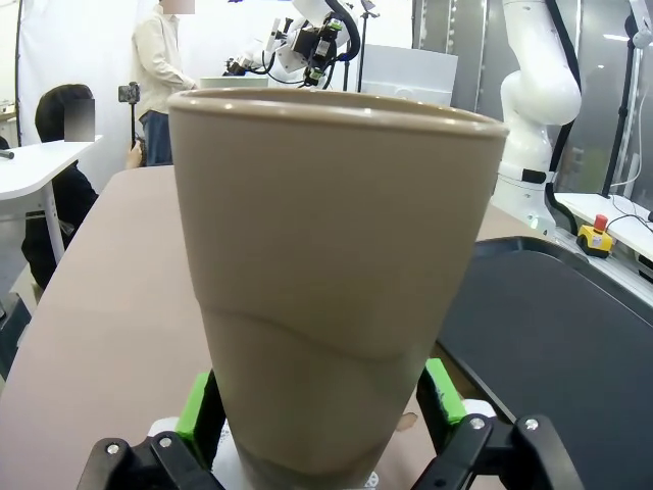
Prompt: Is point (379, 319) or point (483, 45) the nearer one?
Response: Point (379, 319), by the look of it.

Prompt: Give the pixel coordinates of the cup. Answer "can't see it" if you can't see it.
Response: (327, 276)

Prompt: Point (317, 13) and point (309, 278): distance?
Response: roughly 744 mm

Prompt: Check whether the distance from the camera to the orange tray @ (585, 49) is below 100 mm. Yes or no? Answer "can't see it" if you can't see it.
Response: can't see it

